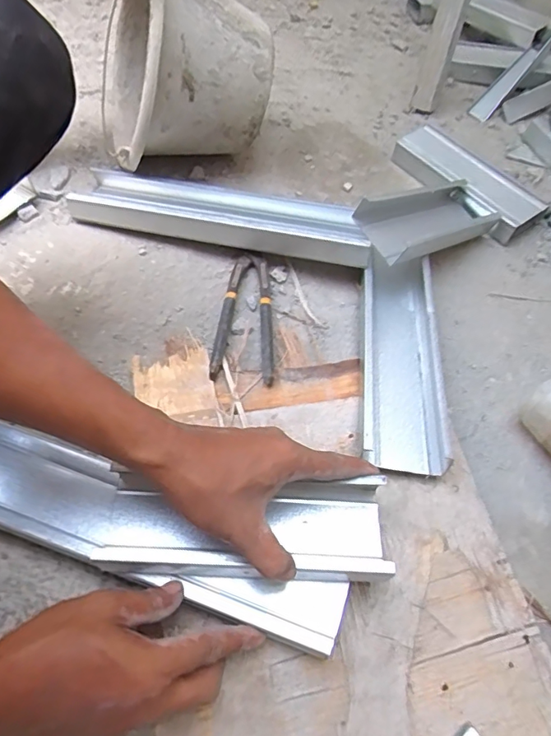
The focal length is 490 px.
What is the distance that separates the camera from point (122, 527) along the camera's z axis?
1.273 ft

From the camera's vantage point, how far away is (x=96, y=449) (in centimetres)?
31.7

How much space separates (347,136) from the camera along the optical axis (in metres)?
0.79

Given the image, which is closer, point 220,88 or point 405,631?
point 405,631

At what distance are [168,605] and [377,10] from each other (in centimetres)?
116.9

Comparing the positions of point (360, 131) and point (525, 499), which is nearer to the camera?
point (525, 499)

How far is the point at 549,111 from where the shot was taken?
86.3cm

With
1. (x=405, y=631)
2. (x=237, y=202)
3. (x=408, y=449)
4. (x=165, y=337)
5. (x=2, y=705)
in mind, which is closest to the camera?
(x=2, y=705)

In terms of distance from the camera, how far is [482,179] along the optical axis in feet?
2.29

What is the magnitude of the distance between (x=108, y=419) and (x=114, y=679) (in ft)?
0.49

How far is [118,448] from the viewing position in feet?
1.02

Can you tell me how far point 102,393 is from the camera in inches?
12.16

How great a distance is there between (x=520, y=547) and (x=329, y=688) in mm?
214

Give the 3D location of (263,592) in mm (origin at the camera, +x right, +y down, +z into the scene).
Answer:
(-9, 173, 381)

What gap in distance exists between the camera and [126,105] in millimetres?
731

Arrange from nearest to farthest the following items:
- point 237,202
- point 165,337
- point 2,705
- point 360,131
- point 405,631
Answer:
point 2,705 → point 405,631 → point 165,337 → point 237,202 → point 360,131

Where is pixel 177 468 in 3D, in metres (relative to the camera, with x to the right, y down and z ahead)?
(-0.063, 0.065, 0.317)

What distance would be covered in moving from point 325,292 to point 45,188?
1.285 ft

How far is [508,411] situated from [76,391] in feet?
1.43

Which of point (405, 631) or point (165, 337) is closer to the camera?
point (405, 631)

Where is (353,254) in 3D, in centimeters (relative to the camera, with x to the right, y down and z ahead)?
(8.8, -12.8, 55.7)

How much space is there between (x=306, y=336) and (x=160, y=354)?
16.3cm

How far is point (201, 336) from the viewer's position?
0.56 meters
